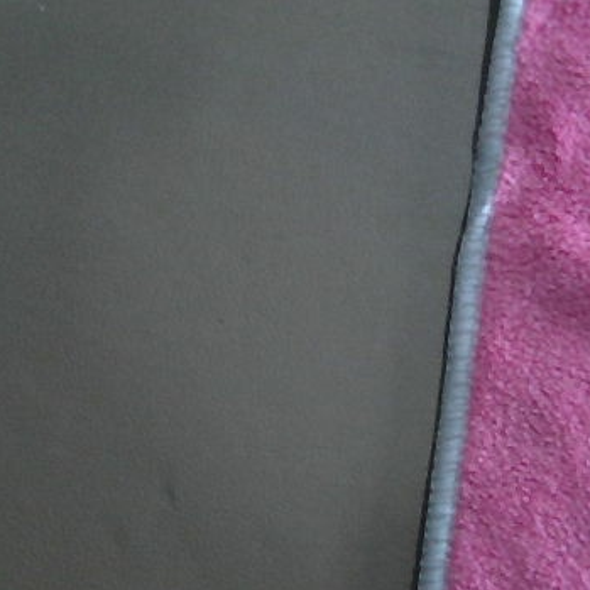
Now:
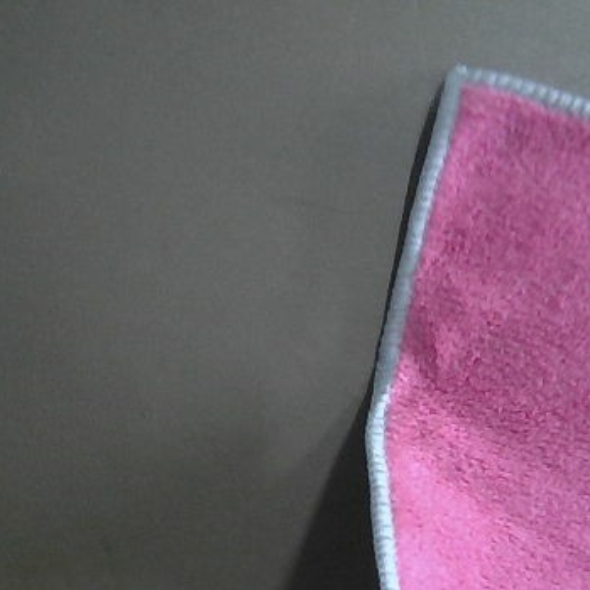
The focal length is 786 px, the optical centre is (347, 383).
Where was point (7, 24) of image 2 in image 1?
out of view
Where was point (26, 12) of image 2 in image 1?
out of view
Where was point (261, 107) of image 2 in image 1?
out of view
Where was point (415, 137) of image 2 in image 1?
out of view
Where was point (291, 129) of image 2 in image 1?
out of view
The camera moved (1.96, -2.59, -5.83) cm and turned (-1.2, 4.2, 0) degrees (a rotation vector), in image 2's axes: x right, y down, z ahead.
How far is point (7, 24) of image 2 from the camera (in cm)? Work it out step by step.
In image 1: out of view, so can't triangulate
Depth ≈ 23.4 cm
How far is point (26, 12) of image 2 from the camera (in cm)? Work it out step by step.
In image 1: out of view, so can't triangulate
Depth ≈ 23.5 cm
